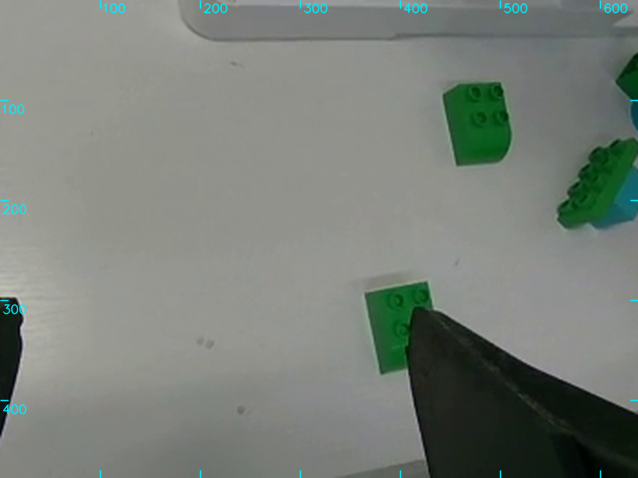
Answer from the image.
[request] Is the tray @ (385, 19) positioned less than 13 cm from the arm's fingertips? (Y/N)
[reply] N
